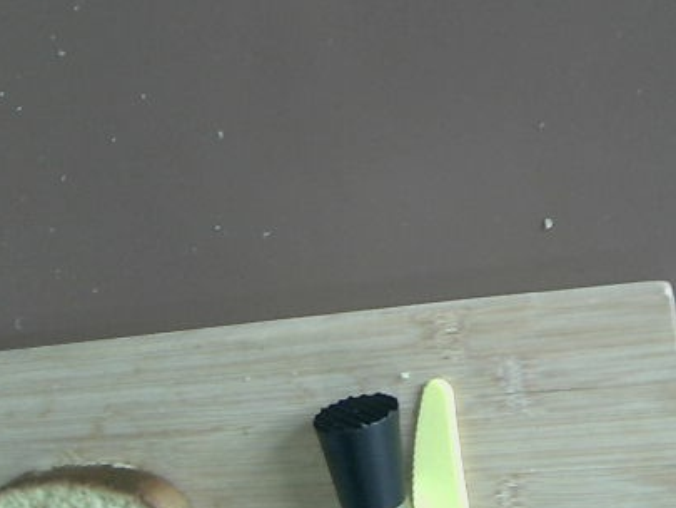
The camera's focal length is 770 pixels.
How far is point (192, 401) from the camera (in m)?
0.313
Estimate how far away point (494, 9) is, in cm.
29.5
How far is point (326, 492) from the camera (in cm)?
30.3
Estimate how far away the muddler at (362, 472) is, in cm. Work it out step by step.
Actual size ≈ 2.6 cm
Edges: (331, 476), (404, 468)
Apparent size = √((404 - 331)² + (476 - 468)²) = 73 px
Depth = focal length · actual size / apparent size = 770 · 2.6 / 73 = 27.4 cm
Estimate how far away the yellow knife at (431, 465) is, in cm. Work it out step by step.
Actual size ≈ 1.9 cm
Edges: (412, 469), (461, 461)
Apparent size = √((461 - 412)² + (469 - 461)²) = 50 px
Depth = focal length · actual size / apparent size = 770 · 1.9 / 50 = 29.3 cm
